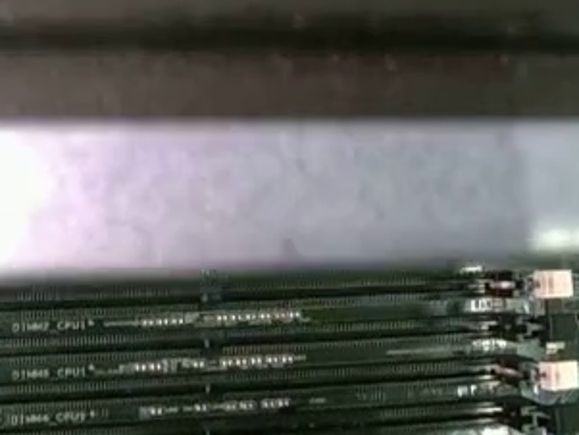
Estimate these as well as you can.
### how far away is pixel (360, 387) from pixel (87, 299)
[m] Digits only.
0.067

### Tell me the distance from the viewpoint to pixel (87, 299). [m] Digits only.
0.176

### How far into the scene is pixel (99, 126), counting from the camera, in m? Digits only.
0.034

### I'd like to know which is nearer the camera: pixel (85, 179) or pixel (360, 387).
pixel (85, 179)

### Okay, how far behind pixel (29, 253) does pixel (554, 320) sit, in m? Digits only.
0.141

